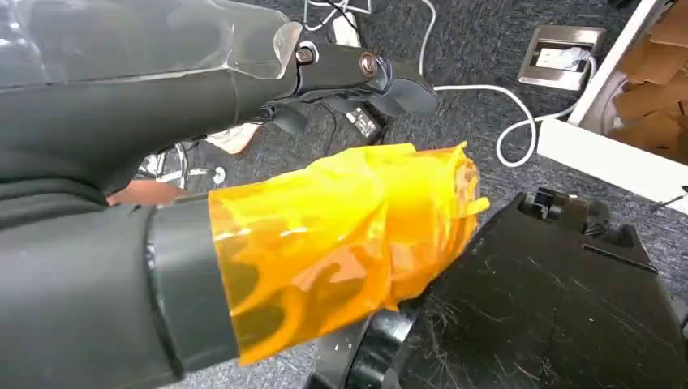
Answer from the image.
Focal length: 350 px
In camera coordinates, the floor socket seen at (560,54) has a depth of 64.1 cm.
The z-distance from the camera to the surface at (522,50) is 68.0 cm.
The camera is separated from the surface at (526,354) by 12.9 cm.
The surface at (668,348) sits 13.4 cm from the camera.
From the viewpoint of this photo, the surface at (559,314) is 14.6 cm away.
The surface at (220,173) is farther from the camera than the surface at (569,364) by 89.2 cm.
